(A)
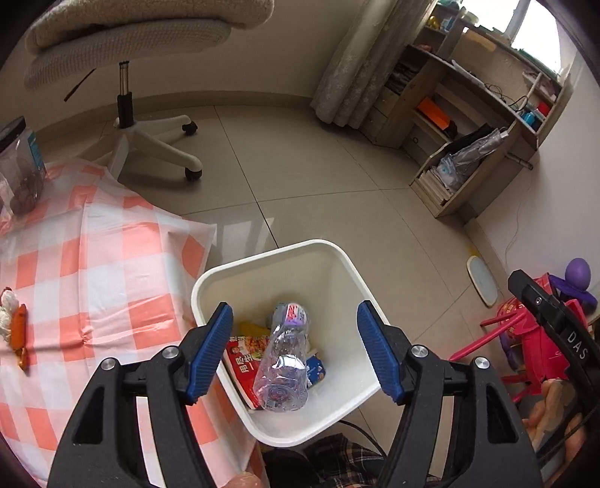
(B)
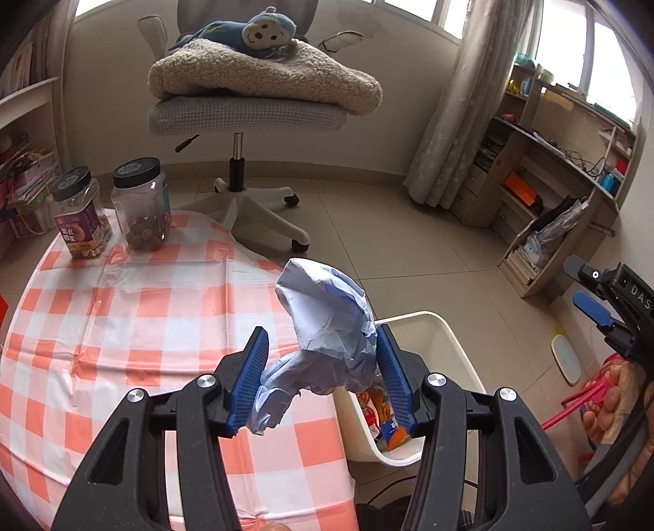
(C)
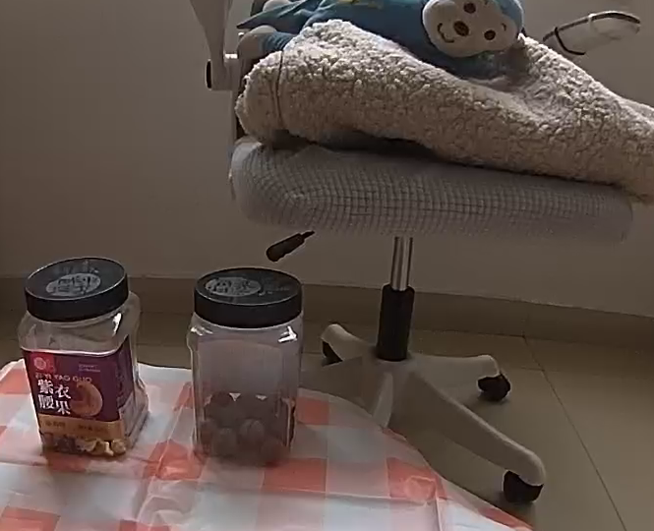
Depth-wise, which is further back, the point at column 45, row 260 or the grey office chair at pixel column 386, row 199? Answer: point at column 45, row 260
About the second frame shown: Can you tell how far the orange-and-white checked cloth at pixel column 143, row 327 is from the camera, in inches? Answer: 11.6
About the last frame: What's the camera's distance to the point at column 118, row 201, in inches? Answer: 52.9
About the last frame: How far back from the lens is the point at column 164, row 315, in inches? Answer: 55.9
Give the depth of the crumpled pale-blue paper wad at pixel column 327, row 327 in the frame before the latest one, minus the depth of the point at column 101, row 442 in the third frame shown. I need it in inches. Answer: -15.9
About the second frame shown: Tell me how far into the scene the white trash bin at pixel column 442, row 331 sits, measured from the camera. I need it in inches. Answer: 16.1
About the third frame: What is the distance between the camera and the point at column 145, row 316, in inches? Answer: 55.5
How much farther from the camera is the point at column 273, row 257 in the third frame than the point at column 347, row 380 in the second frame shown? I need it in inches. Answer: 29.9
